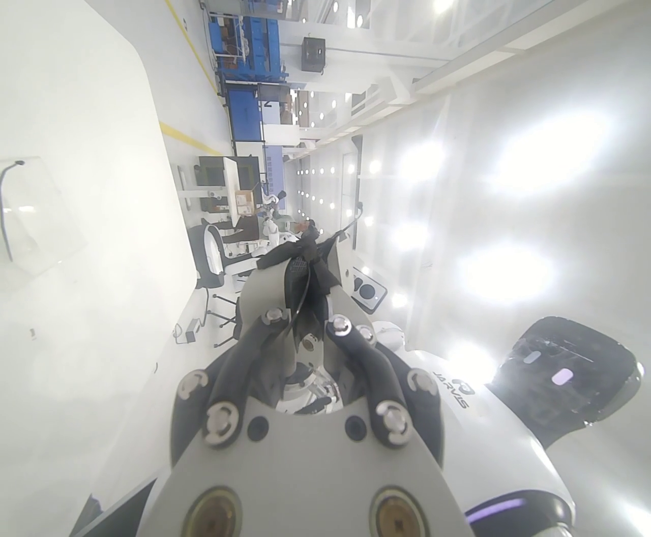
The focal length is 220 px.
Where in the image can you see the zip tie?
(338, 232)

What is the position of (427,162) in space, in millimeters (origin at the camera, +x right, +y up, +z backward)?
(1890, 1712, -3732)

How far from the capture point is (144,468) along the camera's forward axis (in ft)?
3.964

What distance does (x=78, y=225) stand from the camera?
27.3 centimetres

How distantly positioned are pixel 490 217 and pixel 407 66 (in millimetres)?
2778

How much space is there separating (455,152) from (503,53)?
1.046 metres

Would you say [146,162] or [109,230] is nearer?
[109,230]

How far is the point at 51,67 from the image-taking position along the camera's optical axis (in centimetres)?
25.7

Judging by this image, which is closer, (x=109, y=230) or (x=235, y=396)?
(x=235, y=396)

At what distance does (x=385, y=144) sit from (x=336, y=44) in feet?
6.651

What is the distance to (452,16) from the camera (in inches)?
125.37

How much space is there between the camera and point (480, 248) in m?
2.965

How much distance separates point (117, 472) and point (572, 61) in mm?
4422

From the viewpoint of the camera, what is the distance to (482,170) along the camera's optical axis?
283.2 centimetres

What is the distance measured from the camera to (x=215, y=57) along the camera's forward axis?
184.55 inches

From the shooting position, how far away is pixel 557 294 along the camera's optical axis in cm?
216.6

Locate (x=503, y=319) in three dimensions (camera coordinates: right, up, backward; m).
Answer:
(2.331, -0.643, -2.781)

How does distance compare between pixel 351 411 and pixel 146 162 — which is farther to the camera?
pixel 146 162
